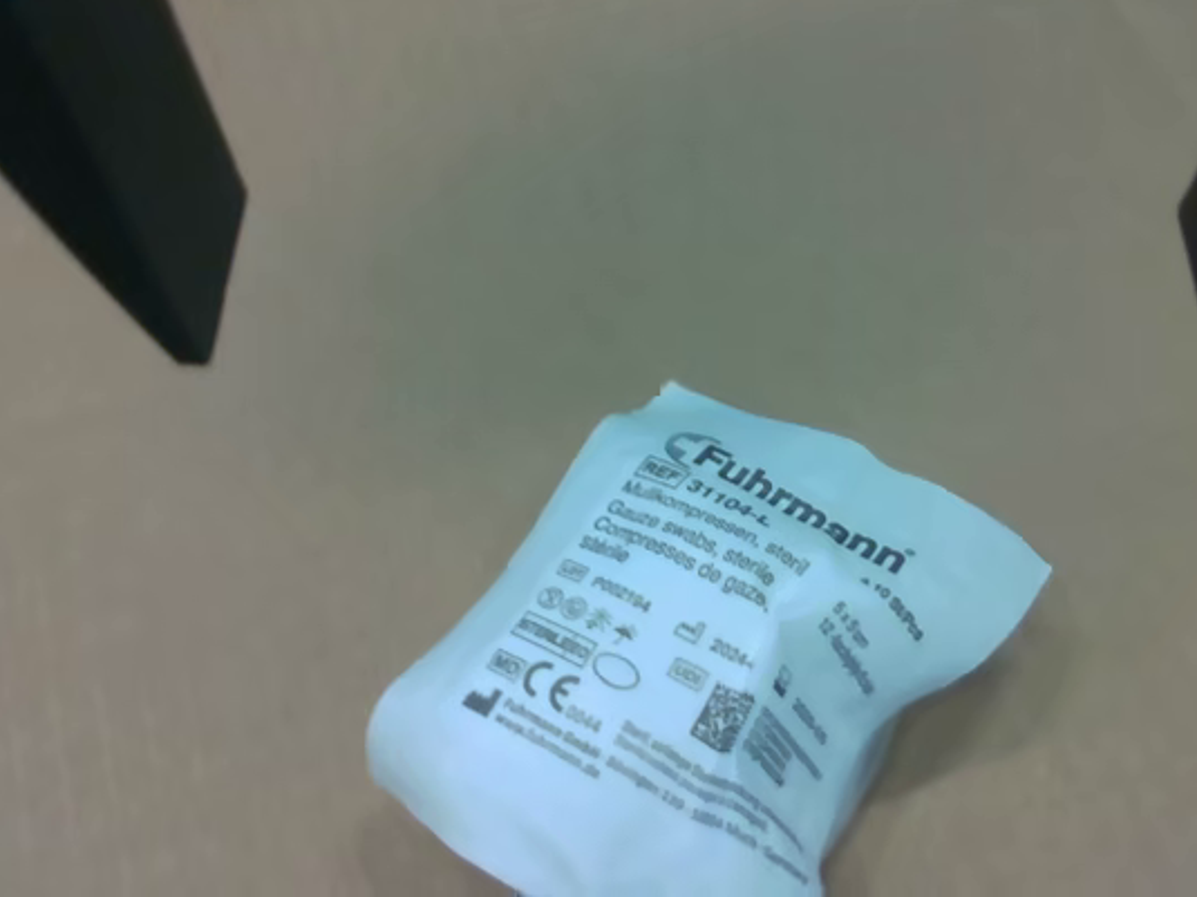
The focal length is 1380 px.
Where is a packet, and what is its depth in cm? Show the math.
Position in the image: (705, 665)
Endpoints: (523, 540), (866, 787)
Size in pixels = sqrt((866 - 523)**2 + (787 - 540)**2) = 423 px
Actual size ~ 6.1 cm
Depth = focal length * actual size / size in pixels = 1380 * 6.1 / 423 = 19.9 cm
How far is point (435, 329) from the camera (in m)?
0.25
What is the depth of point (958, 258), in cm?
26.9
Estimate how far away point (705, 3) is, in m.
0.30
